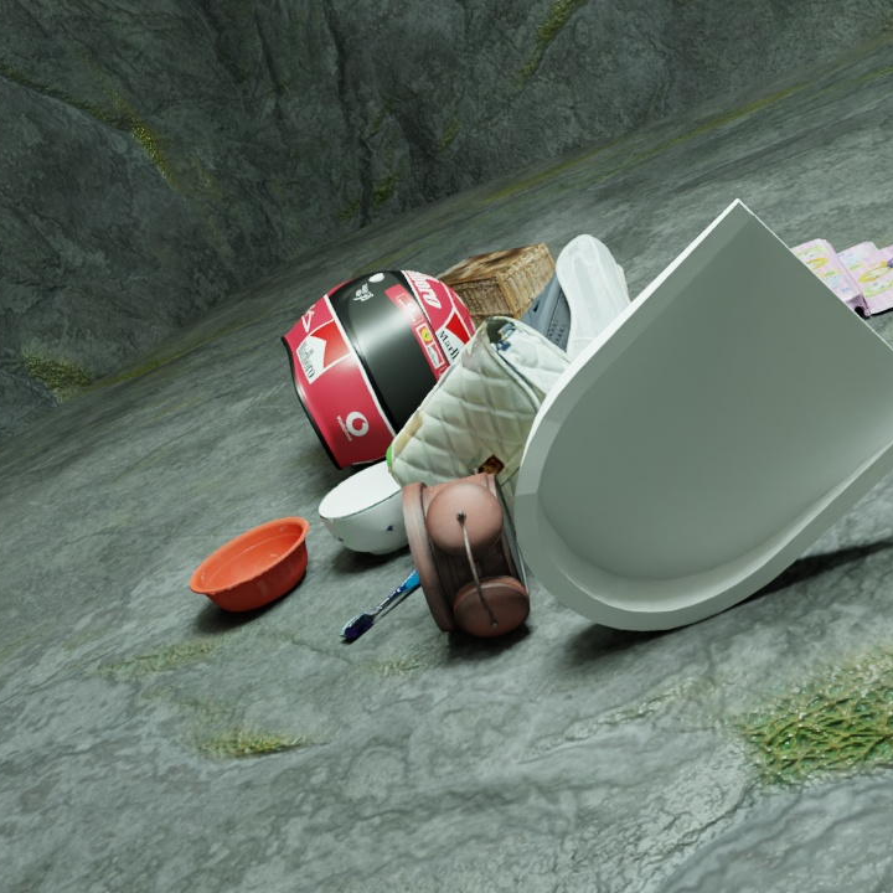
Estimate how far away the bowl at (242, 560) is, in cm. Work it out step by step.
Edge pixels: (189, 589), (309, 525)
True span: about 13.4 cm
Span in the image = sqrt((309 - 189)^2 + (589 - 525)^2) = 136 px
Focal length: about 1140 px
Depth = focal length * true span / span in the image = 1140 * 13.4 / 136 = 112.3 cm
